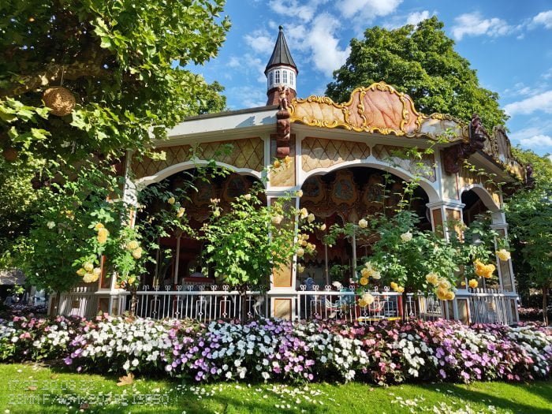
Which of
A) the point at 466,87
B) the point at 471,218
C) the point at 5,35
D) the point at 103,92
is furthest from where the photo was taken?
the point at 466,87

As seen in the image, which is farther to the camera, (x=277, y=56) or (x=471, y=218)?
(x=277, y=56)

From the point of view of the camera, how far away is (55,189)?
9.30 meters

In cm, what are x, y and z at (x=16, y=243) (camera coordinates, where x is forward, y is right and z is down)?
(1142, -828, 116)

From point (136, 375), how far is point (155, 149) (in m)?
5.25

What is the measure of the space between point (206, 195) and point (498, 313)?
27.6 feet

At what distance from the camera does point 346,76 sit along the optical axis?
18906 mm

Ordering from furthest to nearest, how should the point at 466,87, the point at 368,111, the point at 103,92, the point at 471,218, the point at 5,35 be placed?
the point at 466,87 > the point at 471,218 > the point at 368,111 > the point at 103,92 > the point at 5,35

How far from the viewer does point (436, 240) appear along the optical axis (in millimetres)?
5426

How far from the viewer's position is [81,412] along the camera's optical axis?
11.3 ft

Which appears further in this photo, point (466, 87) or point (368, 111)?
point (466, 87)

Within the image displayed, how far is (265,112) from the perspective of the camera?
24.8ft

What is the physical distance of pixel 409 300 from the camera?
28.0 feet

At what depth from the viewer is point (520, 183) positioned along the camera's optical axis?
1034cm

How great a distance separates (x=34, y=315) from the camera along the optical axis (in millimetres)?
6934

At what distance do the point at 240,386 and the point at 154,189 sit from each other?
3255 mm

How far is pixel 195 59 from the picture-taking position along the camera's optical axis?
4.92 m

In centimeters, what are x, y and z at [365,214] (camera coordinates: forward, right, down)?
(1091, 272, 24)

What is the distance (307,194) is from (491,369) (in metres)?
6.48

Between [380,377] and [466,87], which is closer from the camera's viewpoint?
[380,377]

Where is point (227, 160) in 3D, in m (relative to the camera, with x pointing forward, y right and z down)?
(8.01, -1.08, -1.04)

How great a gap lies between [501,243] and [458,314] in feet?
10.7

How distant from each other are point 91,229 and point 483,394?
596 cm
